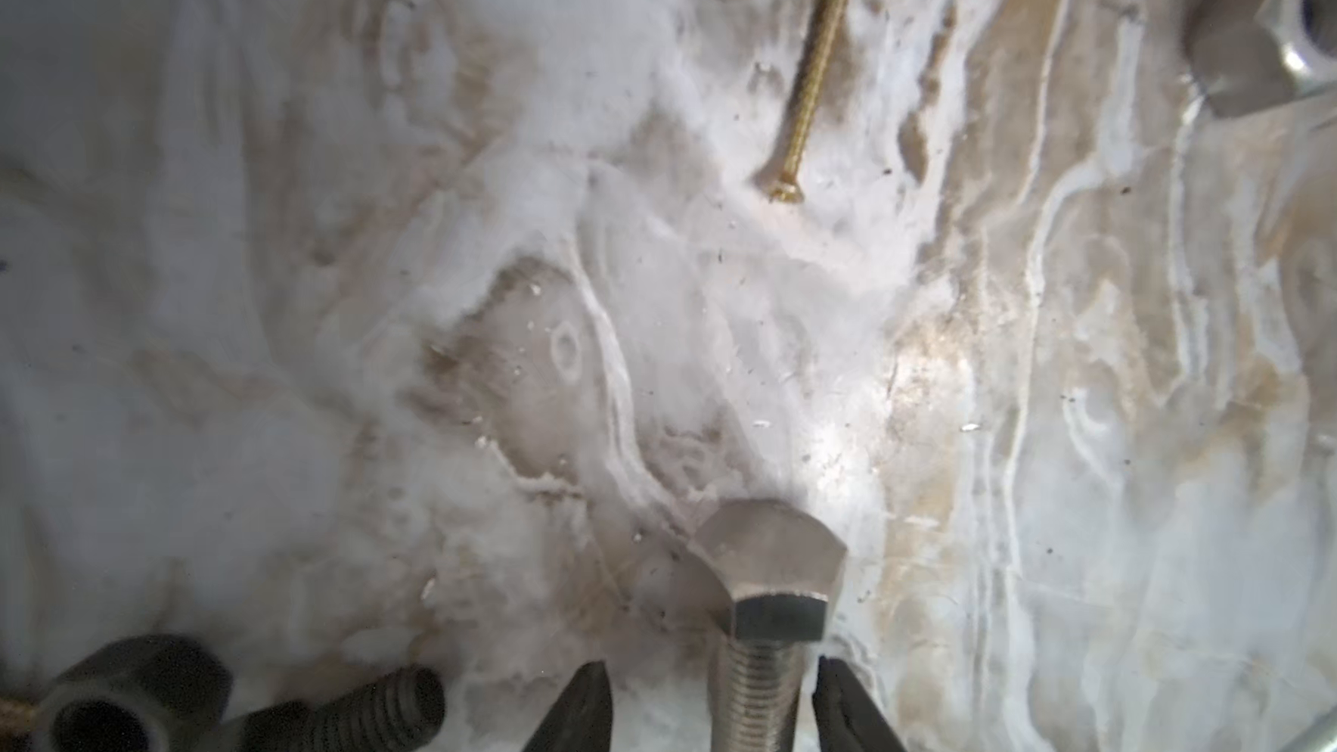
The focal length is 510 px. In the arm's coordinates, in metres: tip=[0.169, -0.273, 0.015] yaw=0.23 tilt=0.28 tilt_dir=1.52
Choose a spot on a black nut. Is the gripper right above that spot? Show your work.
Black nut: at (128, 710)
Where the gripper would land: (713, 700)
Error right in the image ≈ -0.099 m
Error up in the image ≈ 0.005 m
Image right, in the arm's axes = (cos(yaw), sin(yaw)) = (cos(0.23), sin(0.23)) = (0.974, 0.228)
Image up, in the arm's axes = (-sin(yaw), cos(yaw)) = (-0.228, 0.974)
Move = error right × image right + error up × image up = -0.099 × (0.974, 0.228) + 0.005 × (-0.228, 0.974) = (-0.098, -0.018) m
Goal = tip + move = (0.169, -0.273) + (-0.098, -0.018) = (0.071, -0.291) m
Length of the move = √((-0.098)² + (-0.018)²) = 0.100 m
Lined up (within 0.02 m)? 0.100 ≥ 0.02, so no
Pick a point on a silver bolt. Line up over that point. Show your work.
Silver bolt: at (773, 558)
Where the gripper would land: (713, 700)
Error right in the image ≈ 0.009 m
Error up in the image ≈ 0.030 m
Image right, in the arm's axes = (cos(yaw), sin(yaw)) = (cos(0.23), sin(0.23)) = (0.974, 0.228)
Image up, in the arm's axes = (-sin(yaw), cos(yaw)) = (-0.228, 0.974)
Move = error right × image right + error up × image up = 0.009 × (0.974, 0.228) + 0.030 × (-0.228, 0.974) = (0.002, 0.031) m
Goal = tip + move = (0.169, -0.273) + (0.002, 0.031) = (0.171, -0.242) m
Length of the move = √(0.002² + 0.031²) = 0.031 m
Lined up to begin with (within 0.02 m)? 0.031 ≥ 0.02, so no
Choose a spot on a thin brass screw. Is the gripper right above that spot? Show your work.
Thin brass screw: at (819, 66)
Where the gripper would land: (713, 700)
Error right in the image ≈ 0.016 m
Error up in the image ≈ 0.100 m
Image right, in the arm's axes = (cos(yaw), sin(yaw)) = (cos(0.23), sin(0.23)) = (0.974, 0.228)
Image up, in the arm's axes = (-sin(yaw), cos(yaw)) = (-0.228, 0.974)
Move = error right × image right + error up × image up = 0.016 × (0.974, 0.228) + 0.100 × (-0.228, 0.974) = (-0.007, 0.101) m
Goal = tip + move = (0.169, -0.273) + (-0.007, 0.101) = (0.162, -0.172) m
Length of the move = √((-0.007)² + 0.101²) = 0.101 m
Lined up (within 0.02 m)? 0.101 ≥ 0.02, so no
